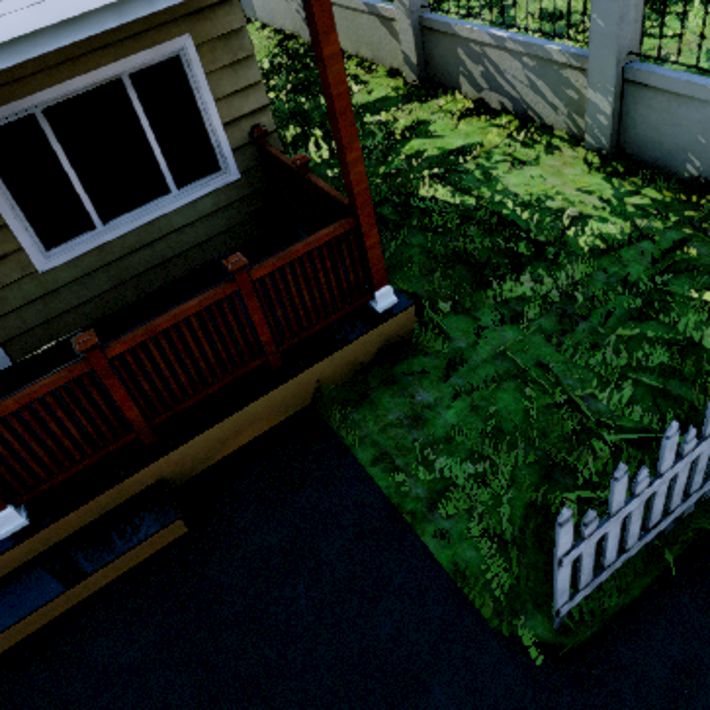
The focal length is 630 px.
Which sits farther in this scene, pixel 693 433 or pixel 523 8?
pixel 523 8

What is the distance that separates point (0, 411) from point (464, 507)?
10.1 feet

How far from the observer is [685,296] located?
17.4 ft

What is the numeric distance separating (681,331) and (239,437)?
3601 millimetres

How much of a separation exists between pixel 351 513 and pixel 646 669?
1.91m

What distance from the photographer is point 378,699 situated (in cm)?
378

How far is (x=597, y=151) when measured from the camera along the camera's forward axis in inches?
271

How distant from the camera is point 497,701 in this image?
3.69m

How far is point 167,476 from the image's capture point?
4.79 meters

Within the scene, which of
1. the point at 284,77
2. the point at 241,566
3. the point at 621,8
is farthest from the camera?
the point at 284,77

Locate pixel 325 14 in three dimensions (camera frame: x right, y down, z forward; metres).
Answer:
(-0.18, -2.07, 3.57)

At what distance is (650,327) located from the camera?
517 centimetres

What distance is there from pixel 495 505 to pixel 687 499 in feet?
3.77

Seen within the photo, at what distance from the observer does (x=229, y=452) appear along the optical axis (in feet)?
16.5

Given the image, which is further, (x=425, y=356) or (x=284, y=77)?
(x=284, y=77)

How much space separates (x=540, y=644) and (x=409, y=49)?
7806mm

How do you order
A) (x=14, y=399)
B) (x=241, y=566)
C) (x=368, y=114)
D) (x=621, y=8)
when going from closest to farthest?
1. (x=14, y=399)
2. (x=241, y=566)
3. (x=621, y=8)
4. (x=368, y=114)

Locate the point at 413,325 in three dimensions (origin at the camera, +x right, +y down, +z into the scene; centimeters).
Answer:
(50, -28, 541)

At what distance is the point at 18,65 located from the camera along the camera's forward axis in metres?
4.37

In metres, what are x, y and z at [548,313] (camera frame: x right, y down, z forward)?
(1.66, -0.39, 5.43)

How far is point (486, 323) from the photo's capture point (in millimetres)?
5479

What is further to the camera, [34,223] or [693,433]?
[34,223]

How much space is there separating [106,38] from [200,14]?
800 mm
